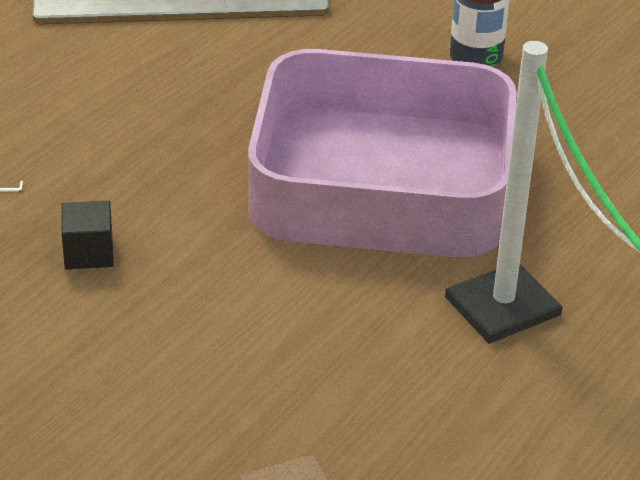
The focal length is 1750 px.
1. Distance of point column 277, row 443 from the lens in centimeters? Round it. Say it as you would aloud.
one hundred fifty-three centimetres
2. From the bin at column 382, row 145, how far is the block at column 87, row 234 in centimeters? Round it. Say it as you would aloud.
thirty-five centimetres
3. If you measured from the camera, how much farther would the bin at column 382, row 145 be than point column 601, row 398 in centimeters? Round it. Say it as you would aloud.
twenty-seven centimetres
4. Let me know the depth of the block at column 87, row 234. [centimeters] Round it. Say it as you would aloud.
one hundred sixty-seven centimetres
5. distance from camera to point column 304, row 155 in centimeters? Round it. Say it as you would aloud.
one hundred eighty-three centimetres
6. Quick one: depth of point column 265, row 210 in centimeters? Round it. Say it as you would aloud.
one hundred seventy-two centimetres
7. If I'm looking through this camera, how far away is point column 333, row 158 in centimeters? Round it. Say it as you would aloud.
one hundred eighty-three centimetres
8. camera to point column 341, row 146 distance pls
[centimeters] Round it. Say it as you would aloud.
one hundred eighty-five centimetres
